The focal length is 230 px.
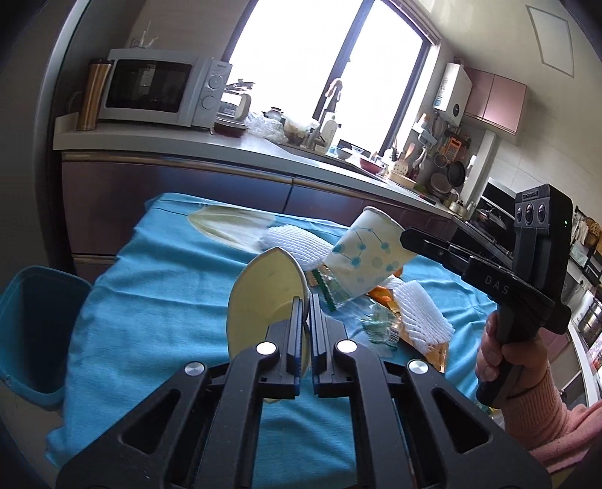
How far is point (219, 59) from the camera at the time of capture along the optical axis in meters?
0.786

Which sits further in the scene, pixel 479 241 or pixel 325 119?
pixel 479 241

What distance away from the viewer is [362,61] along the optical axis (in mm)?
1188

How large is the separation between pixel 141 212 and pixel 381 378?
67.2 centimetres

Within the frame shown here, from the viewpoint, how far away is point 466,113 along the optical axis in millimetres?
1500

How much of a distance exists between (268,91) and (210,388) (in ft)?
4.474

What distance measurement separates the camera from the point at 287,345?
0.081 metres

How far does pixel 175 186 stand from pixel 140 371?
52.5 cm

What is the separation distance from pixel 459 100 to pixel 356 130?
1.077m

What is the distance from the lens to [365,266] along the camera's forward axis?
240 mm

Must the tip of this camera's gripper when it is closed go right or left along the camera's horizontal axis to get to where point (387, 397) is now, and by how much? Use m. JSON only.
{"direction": "right", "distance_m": 0.024}

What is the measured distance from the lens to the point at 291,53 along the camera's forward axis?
99.2 cm

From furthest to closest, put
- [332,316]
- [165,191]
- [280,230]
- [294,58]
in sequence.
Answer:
[294,58], [165,191], [280,230], [332,316]

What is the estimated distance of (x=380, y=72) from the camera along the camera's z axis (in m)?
1.292

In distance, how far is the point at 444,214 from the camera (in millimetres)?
1395

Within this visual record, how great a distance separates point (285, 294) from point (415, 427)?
0.096m

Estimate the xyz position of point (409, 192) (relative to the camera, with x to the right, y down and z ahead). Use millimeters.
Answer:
(680, -331, 1364)

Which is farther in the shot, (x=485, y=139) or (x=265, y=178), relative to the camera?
(x=485, y=139)

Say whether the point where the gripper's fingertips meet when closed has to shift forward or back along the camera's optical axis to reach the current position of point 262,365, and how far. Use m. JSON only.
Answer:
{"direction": "back", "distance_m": 0.061}

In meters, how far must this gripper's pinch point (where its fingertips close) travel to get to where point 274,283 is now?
0.020

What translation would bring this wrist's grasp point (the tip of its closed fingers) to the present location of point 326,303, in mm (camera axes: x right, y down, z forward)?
(30, 44, 167)

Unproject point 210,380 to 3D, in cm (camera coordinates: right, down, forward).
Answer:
(-3.1, 4.6, 6.4)

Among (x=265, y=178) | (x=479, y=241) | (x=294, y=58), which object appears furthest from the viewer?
(x=479, y=241)

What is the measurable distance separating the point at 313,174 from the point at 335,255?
532 millimetres

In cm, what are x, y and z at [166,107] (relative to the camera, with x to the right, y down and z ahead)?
(-42.4, -42.3, 53.4)

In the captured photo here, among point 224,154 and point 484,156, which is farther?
point 484,156

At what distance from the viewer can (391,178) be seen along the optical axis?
1517mm
